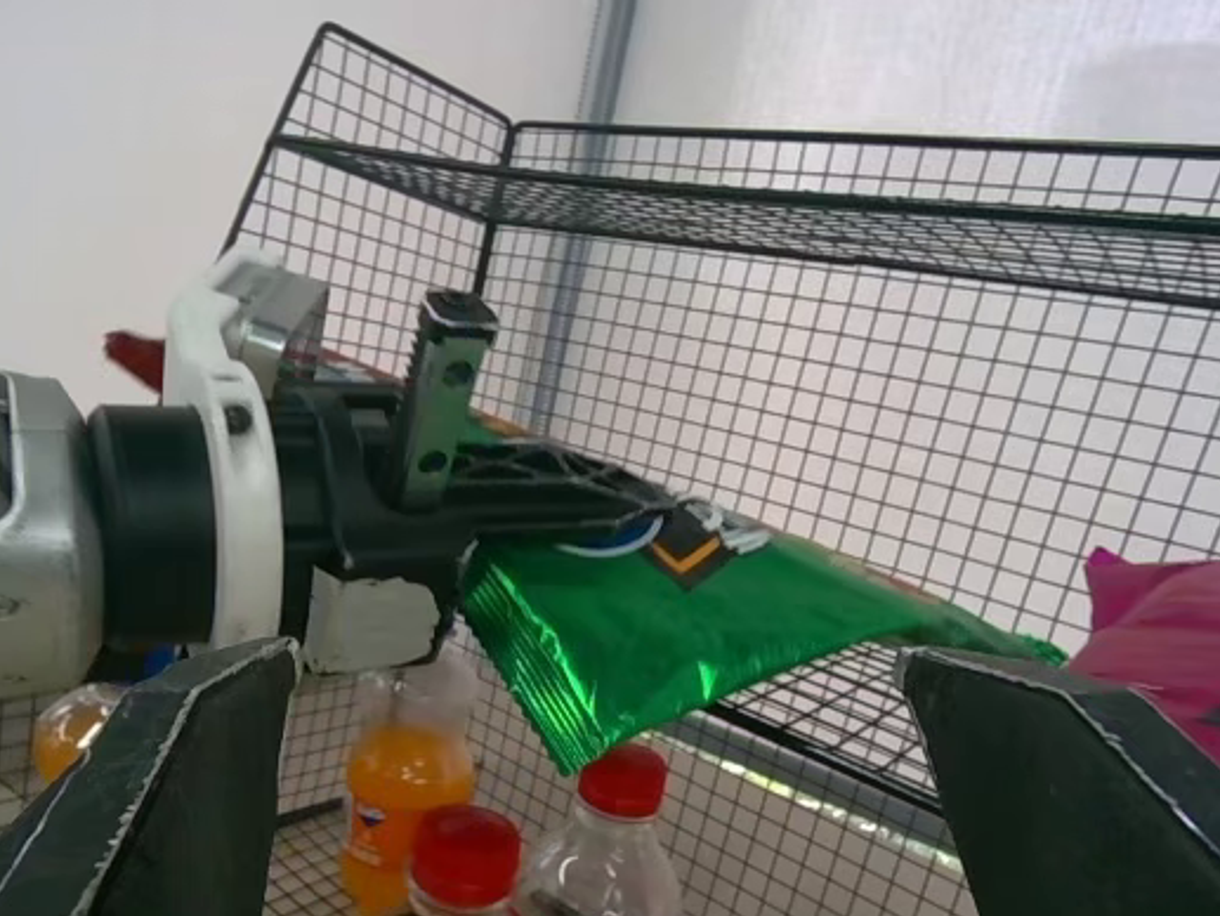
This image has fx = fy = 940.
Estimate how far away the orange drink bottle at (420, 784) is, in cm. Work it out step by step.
Actual size ≈ 5.6 cm
Edges: (344, 779), (476, 789)
Size in the image = √((476 − 344)² + (789 − 779)²) = 132 px
Depth = focal length × actual size ÷ size in the image = 940 × 5.6 ÷ 132 = 39.9 cm
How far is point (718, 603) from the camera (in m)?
0.20
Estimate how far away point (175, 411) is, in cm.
17.5
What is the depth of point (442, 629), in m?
0.20
